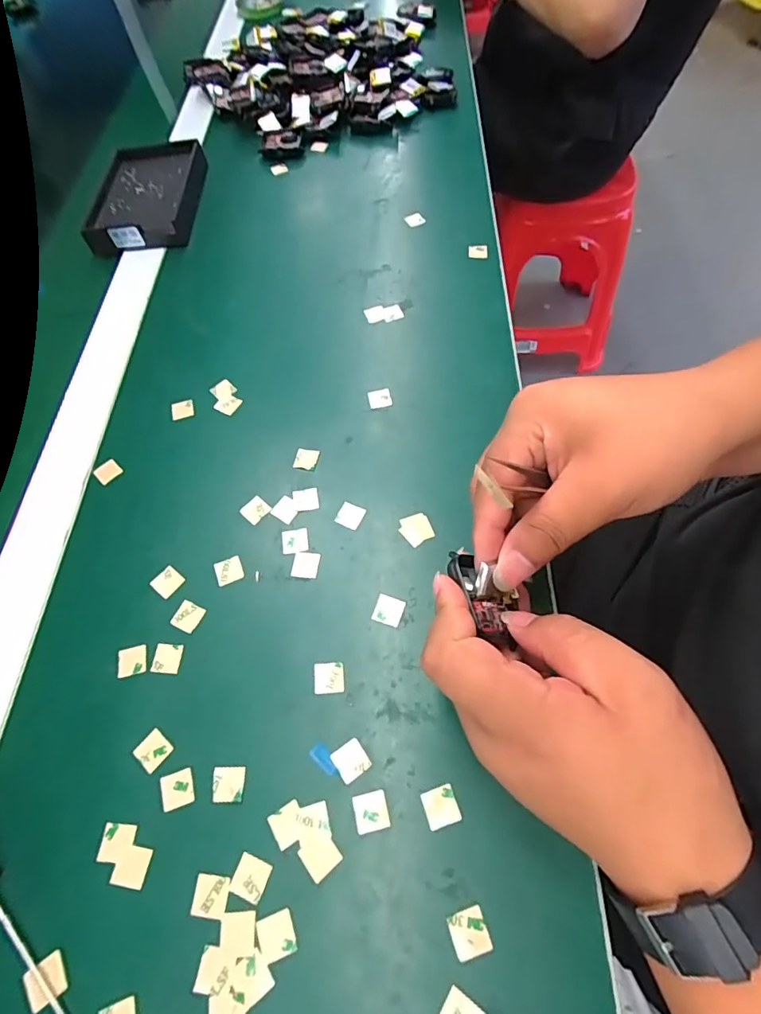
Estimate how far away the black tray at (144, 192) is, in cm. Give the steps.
Opposite edges: (197, 140), (95, 255)
Actual span ~ 14.8 cm
Span in pixels = sqrt((197 - 95)**2 + (255 - 140)**2) = 154 px
Focal length ~ 490 px
Depth = focal length * actual span / span in pixels = 490 * 14.8 / 154 = 47.1 cm
